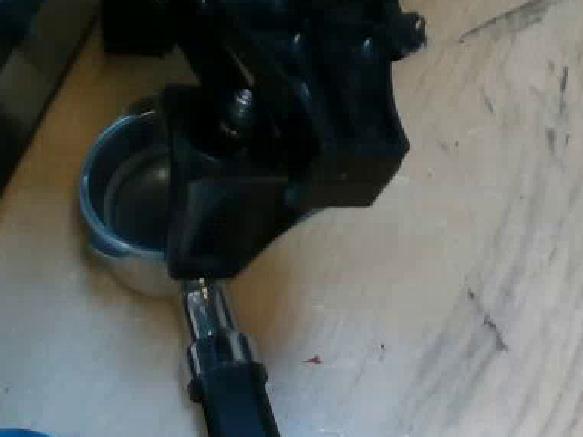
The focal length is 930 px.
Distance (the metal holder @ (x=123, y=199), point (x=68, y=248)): 3.0 centimeters
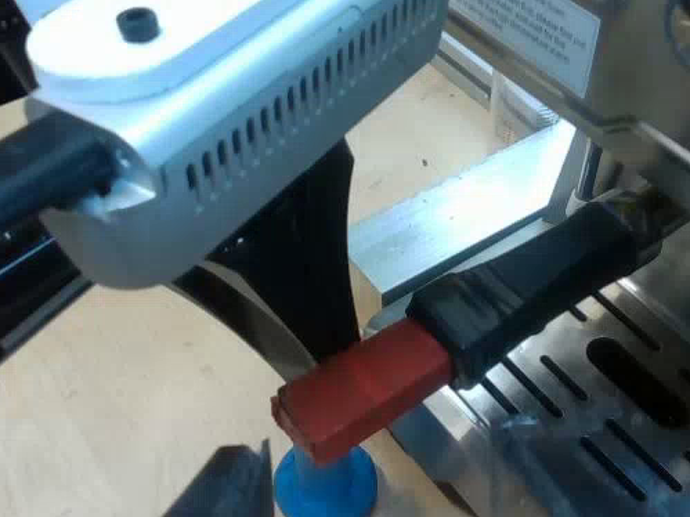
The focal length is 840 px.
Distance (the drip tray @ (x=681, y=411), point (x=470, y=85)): 30.9 centimeters
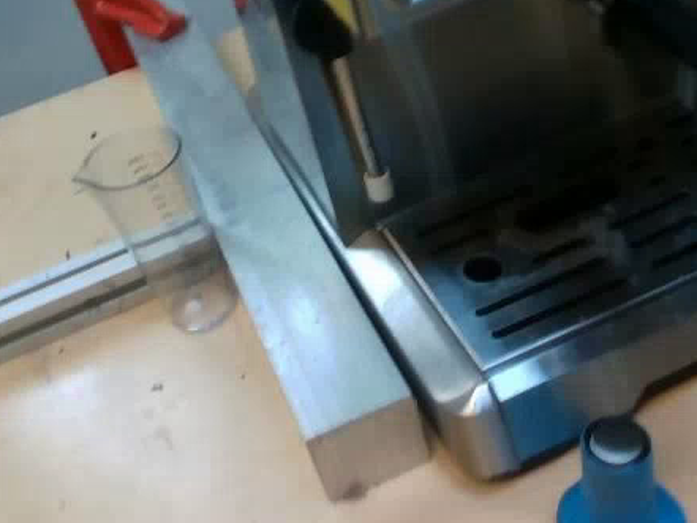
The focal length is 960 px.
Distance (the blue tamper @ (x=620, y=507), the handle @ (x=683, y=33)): 17.3 centimeters
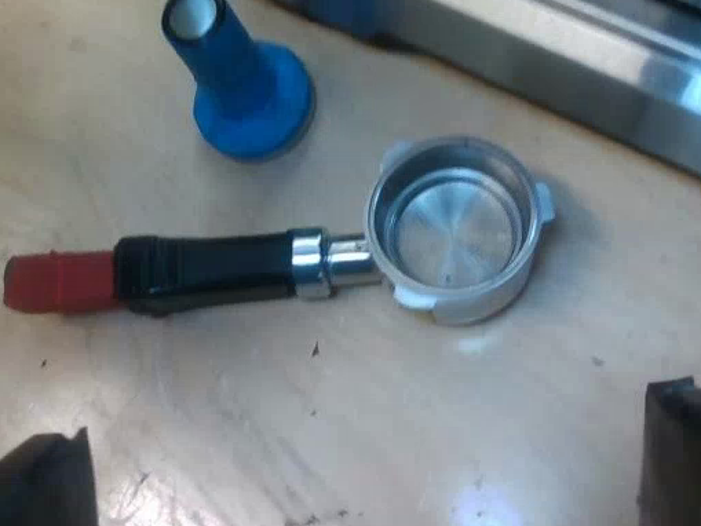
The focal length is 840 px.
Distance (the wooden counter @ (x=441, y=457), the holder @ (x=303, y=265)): 8.5 centimeters
